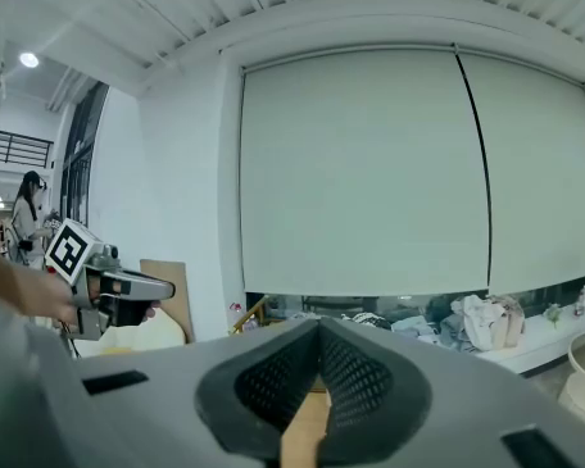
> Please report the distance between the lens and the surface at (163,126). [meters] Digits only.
1.432
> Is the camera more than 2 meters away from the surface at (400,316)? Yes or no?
No
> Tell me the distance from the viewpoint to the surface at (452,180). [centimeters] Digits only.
93.5
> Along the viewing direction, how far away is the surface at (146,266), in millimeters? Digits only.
1559
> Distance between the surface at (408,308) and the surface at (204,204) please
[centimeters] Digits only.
172.9
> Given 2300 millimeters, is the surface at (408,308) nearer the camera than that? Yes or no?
Yes
